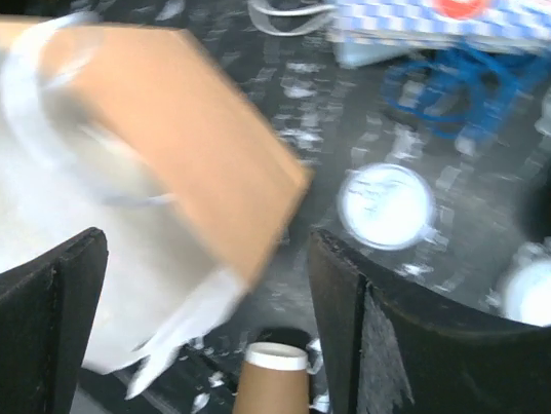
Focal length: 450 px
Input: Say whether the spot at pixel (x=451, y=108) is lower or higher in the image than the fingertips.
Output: Higher.
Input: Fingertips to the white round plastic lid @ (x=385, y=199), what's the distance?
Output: Approx. 35.4 centimetres.
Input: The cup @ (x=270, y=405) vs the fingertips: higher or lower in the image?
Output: Lower.
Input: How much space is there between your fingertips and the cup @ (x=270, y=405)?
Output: Approx. 34.6 centimetres.
